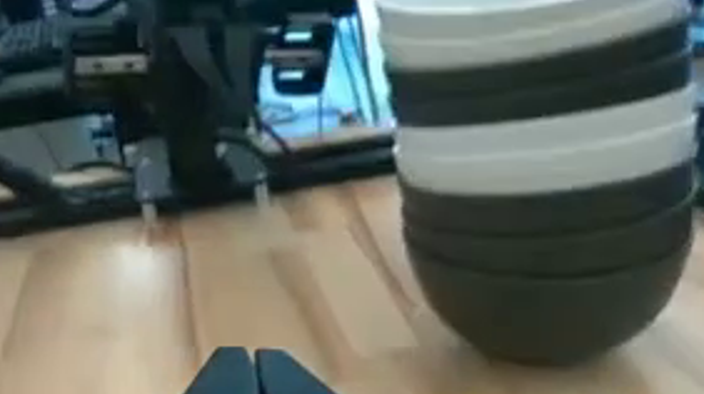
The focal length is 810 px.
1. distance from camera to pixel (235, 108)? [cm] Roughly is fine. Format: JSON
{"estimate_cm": 50}
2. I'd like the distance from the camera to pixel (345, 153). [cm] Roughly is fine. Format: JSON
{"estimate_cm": 83}
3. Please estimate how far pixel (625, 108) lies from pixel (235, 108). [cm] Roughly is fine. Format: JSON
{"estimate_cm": 22}
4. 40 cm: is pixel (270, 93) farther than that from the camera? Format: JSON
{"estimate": true}
